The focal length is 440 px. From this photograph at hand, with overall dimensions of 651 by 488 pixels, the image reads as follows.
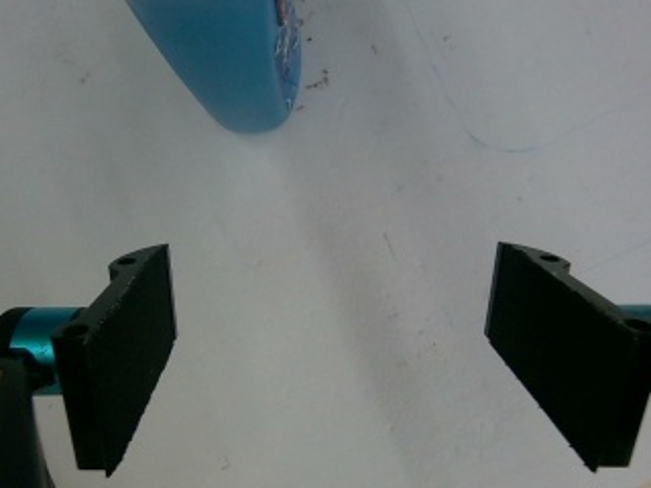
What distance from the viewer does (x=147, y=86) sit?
0.783ft

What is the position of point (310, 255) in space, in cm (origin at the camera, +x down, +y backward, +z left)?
(0.6, -24.7, 0.9)

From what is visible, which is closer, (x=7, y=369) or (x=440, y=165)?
(x=7, y=369)

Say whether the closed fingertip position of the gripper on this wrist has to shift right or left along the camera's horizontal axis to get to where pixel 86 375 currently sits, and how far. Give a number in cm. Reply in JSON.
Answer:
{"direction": "left", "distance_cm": 3.4}

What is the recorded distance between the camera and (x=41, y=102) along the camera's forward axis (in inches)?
9.30

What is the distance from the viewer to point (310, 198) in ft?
0.806

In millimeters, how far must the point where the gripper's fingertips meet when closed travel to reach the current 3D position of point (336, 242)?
135

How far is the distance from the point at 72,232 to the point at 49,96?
0.079m

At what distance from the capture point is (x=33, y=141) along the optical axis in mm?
237

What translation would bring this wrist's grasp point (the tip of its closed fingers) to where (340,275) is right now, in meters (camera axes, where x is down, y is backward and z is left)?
(0.011, -0.136, -0.010)

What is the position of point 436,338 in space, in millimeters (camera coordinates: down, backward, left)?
(53, -252, -61)

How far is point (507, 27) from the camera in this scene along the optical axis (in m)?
0.248

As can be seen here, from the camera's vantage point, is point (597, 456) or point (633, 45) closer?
point (597, 456)

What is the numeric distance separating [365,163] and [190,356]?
147mm

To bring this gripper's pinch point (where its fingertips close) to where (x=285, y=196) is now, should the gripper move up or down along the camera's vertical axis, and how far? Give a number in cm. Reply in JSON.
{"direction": "up", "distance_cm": 3.3}

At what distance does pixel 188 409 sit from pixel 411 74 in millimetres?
226

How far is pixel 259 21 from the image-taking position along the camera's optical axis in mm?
132

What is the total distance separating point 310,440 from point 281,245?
11.2 centimetres

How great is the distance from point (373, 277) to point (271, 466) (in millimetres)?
123

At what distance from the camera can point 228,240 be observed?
0.801ft

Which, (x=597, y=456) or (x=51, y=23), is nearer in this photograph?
(x=597, y=456)

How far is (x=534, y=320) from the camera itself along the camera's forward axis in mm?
92

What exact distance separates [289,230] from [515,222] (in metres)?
0.124

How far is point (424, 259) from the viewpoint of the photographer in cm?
25.0

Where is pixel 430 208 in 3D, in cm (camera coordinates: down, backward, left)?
(-2.0, -24.9, -5.7)
